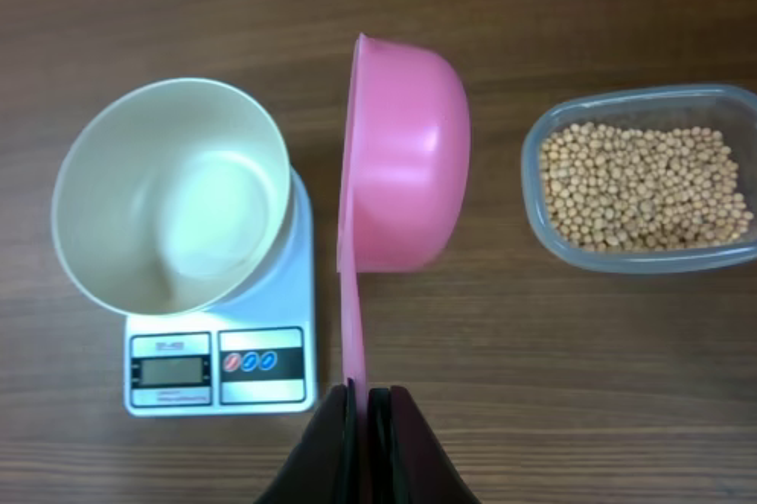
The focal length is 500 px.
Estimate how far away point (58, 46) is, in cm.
50.9
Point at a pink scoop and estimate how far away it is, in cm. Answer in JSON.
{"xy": [407, 136], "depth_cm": 12.1}
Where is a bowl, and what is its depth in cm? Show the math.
Location: (725, 108)
Opposite edges: (653, 89), (672, 271)
Span in pixels = sqrt((672 - 653)**2 + (271 - 89)**2) = 183 px
Physical span ~ 12.0 cm
Distance = focal length * physical span / span in pixels = 500 * 12.0 / 183 = 32.8 cm
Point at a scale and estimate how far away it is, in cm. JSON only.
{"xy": [220, 360], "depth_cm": 37.6}
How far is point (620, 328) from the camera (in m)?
0.358
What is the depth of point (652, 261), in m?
0.299
